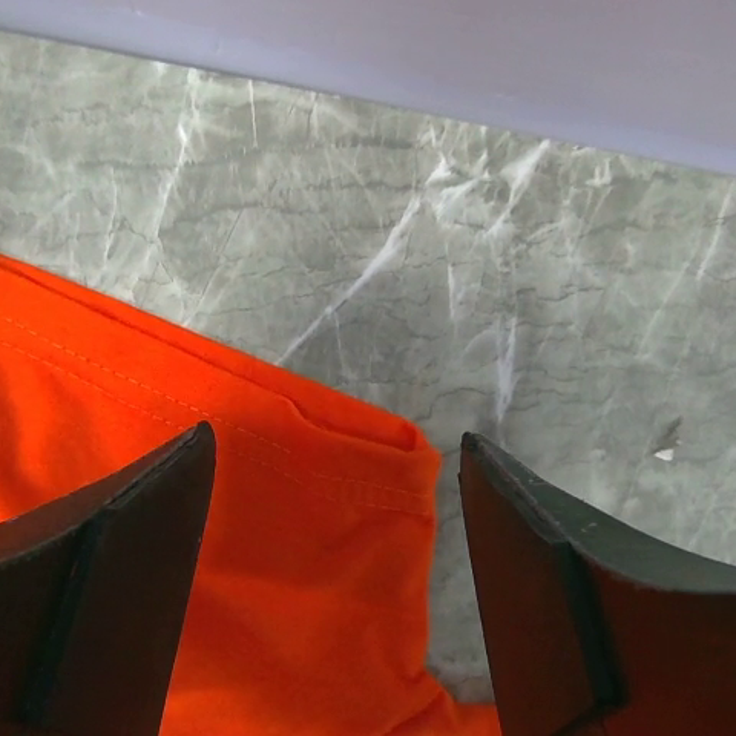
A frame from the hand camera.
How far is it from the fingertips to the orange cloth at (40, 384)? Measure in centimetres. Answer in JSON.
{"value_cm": 8.2}
